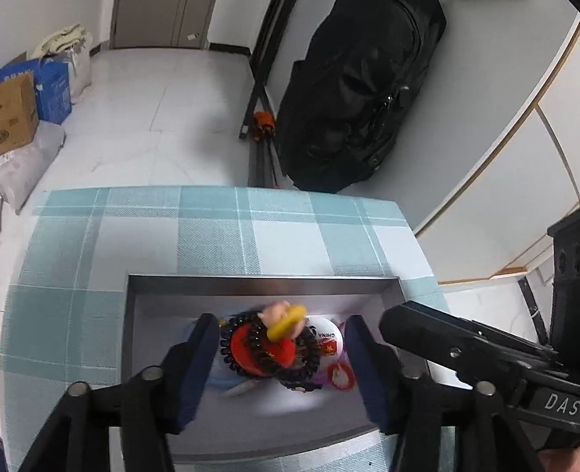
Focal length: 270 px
Q1. depth of the tray at pixel (263,283)
A1. I'd say 0.152 m.

Q2. The point at (286,225) is less than 0.1 m from camera, true?
A2. no

Q3. depth from camera for the point at (185,120)
A3. 1.042 m.

